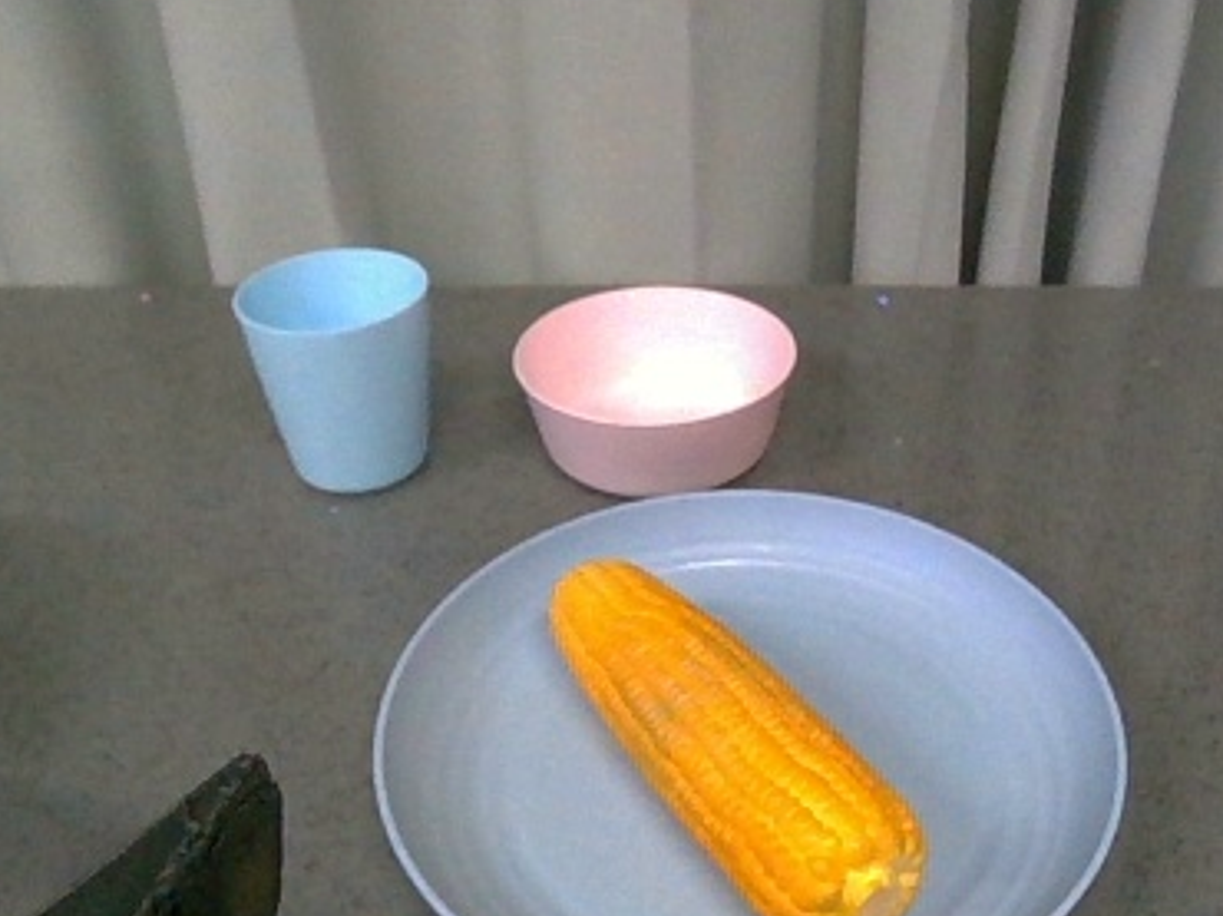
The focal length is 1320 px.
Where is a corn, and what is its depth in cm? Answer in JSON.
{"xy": [771, 791], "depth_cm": 35.3}
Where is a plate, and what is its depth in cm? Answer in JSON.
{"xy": [530, 831], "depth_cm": 39.4}
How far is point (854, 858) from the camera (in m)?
0.339
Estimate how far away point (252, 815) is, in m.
0.093
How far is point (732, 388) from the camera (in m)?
0.606
